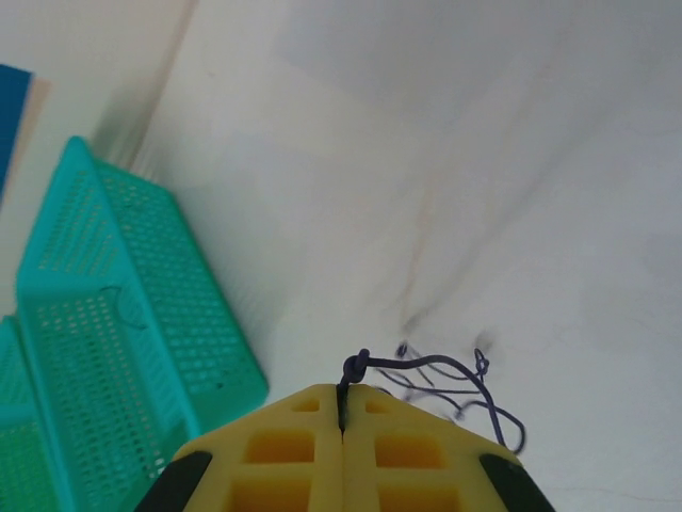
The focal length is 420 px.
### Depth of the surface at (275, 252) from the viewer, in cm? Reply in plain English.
Measured from the camera, the surface at (275, 252) is 38.7 cm away.

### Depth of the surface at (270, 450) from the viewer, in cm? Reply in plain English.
Measured from the camera, the surface at (270, 450) is 7.3 cm away.

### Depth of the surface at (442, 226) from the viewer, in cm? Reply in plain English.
Measured from the camera, the surface at (442, 226) is 28.7 cm away.

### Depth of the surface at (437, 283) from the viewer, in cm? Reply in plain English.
Measured from the camera, the surface at (437, 283) is 28.9 cm away.

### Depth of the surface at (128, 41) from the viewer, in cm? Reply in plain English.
Measured from the camera, the surface at (128, 41) is 45.2 cm away.

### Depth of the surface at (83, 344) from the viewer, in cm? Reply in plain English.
Measured from the camera, the surface at (83, 344) is 51.7 cm away.

